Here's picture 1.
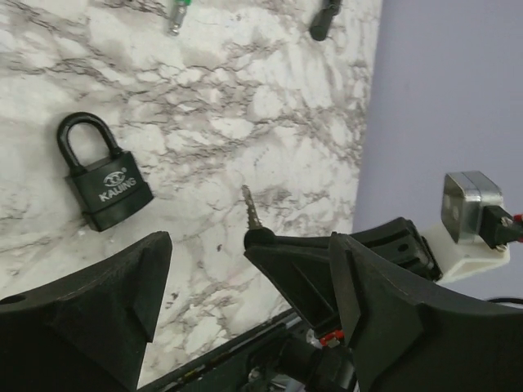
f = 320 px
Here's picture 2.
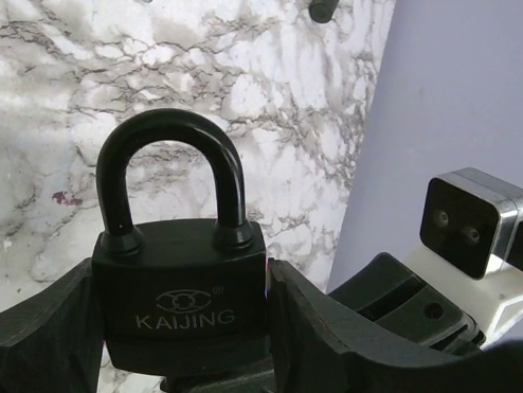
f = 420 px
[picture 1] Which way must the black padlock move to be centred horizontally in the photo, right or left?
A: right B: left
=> A
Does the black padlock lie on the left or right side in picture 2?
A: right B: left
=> B
